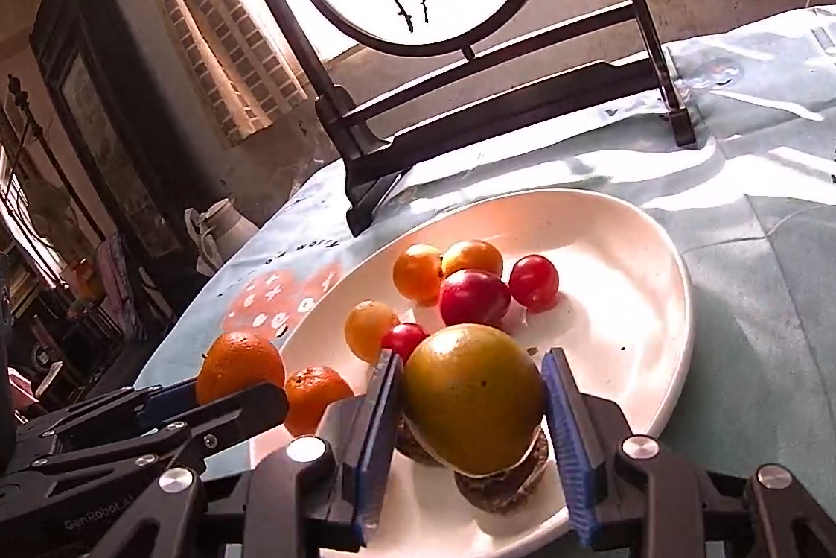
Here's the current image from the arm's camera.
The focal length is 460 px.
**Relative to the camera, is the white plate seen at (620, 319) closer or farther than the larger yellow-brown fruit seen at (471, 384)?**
farther

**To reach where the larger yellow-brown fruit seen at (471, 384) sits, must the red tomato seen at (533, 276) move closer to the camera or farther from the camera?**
closer

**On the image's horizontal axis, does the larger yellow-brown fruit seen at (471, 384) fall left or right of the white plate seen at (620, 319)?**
left

